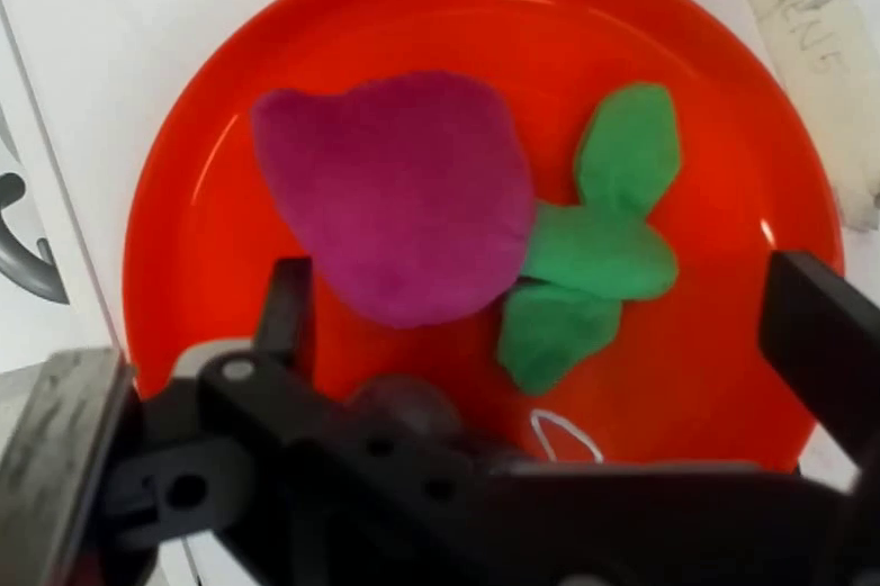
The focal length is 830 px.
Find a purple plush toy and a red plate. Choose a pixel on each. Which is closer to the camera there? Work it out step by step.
Purple plush toy: pixel (391, 158), depth: about 18.5 cm
Red plate: pixel (521, 14), depth: about 21.6 cm
Comparison: 18.5 < 21.6
Answer: purple plush toy
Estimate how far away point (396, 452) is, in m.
0.090
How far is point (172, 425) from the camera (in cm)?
11.1
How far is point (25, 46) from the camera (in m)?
0.227
